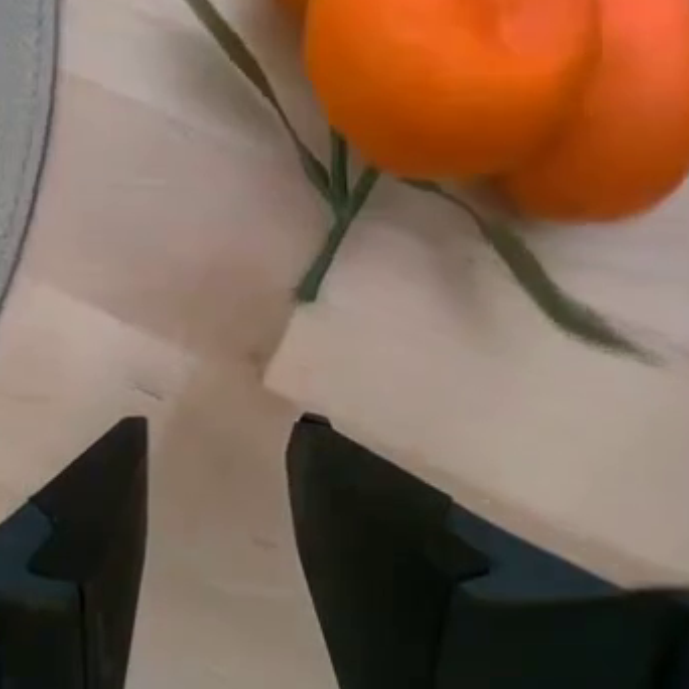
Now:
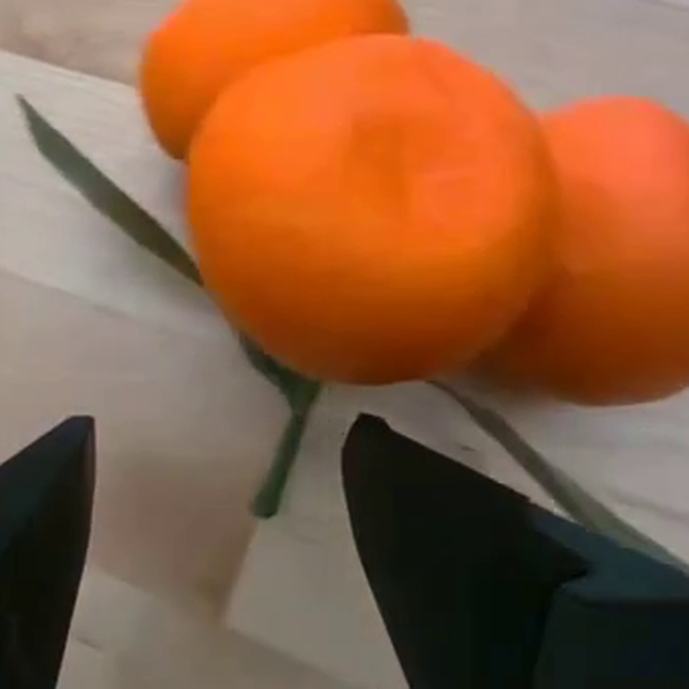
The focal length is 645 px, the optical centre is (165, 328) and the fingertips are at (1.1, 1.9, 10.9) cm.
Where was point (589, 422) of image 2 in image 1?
[566, 244]
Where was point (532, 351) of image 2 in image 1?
[535, 178]
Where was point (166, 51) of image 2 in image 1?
out of view
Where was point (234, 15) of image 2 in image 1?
out of view
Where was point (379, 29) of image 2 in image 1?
out of view
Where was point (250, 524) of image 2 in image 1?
[291, 310]
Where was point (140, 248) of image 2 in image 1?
[226, 64]
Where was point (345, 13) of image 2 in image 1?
out of view
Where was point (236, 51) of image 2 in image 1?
out of view
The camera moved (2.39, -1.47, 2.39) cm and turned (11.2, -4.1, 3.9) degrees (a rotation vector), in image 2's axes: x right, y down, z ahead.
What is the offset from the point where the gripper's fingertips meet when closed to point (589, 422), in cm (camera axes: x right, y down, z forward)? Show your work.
Same point in image 1: (566, 244)
Lens distortion: small
With the camera's turn undone = (566, 244) rotated by (-11.2, 4.1, -3.9) degrees = (626, 340)
Parallax in y = 340 − 422 = -82 px
Pixels from centre = 340 − 328 = 12 px
Depth = (focal length × move down − pixels from centre × move ahead) ÷ parallax = (645 × (-1.47) − 12 × 2.39) ÷ (-82) = (-948.15 − 28.68) ÷ (-82) = -976.83 ÷ (-82) = 11.9 cm
Right of the camera = (x − centre x) × depth ÷ focal length = (589 − 165) × 11.9 ÷ 645 = 7.8 cm
Down from the camera = (y − centre y) × depth ÷ focal length = (422 − 328) × 11.9 ÷ 645 = 1.7 cm
Offset = (right, down, depth) − fingertips = (7.8, 1.7, 11.9) − (1.1, 1.9, 10.9) = (6.7, -0.2, 1.0) cm
Between the fingers? no
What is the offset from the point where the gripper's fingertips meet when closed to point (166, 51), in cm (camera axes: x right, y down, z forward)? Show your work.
Same point in image 1: out of view, so can't triangulate
Depth ≈ 10.3 cm
Right of the camera = (x − centre x) × depth ÷ focal length = (166 − 165) × 10.3 ÷ 645 = 0.0 cm
Down from the camera = (y − centre y) × depth ÷ focal length = (51 − 328) × 10.3 ÷ 645 = -4.4 cm
Offset = (right, down, depth) − fingertips = (0.0, -4.4, 10.3) − (1.1, 1.9, 10.9) = (-1.1, -6.3, -0.6) cm
Between the fingers? no
